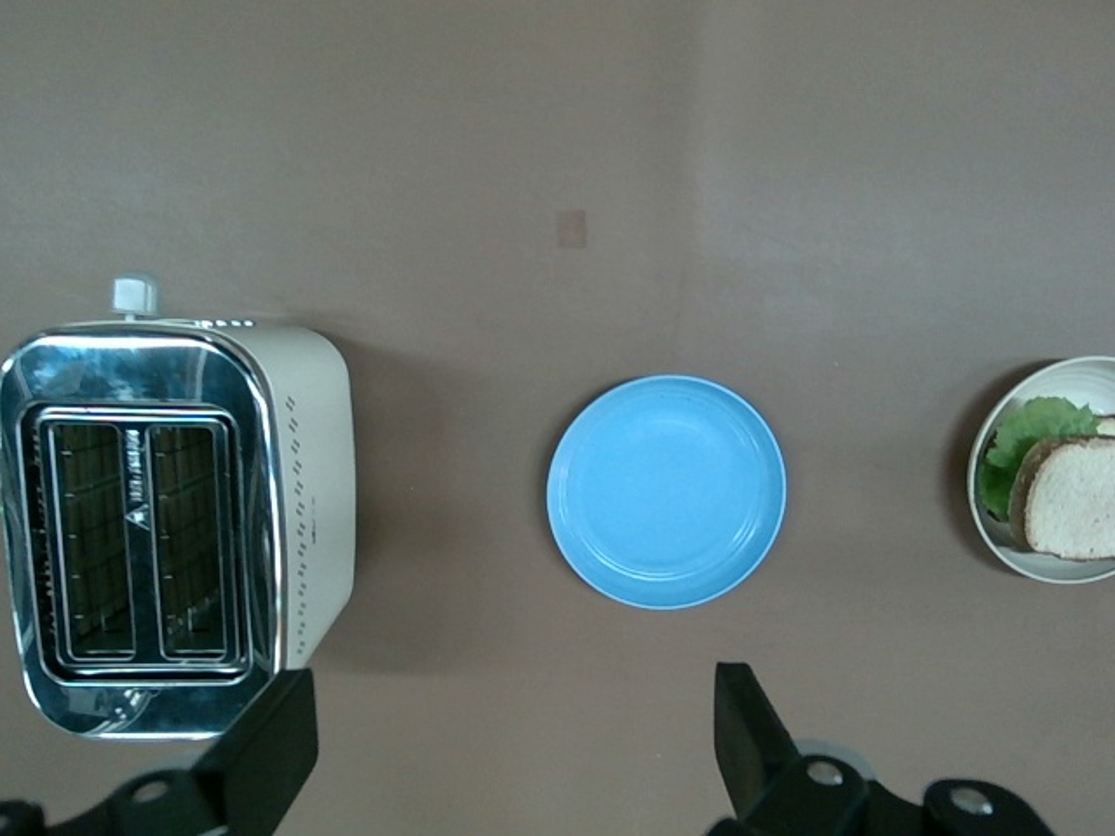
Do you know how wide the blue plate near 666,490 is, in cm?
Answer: 20 centimeters
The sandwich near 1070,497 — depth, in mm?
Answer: 533 millimeters
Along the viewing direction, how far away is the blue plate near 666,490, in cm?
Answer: 57 centimeters
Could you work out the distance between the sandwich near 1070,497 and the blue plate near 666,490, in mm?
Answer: 320 millimeters
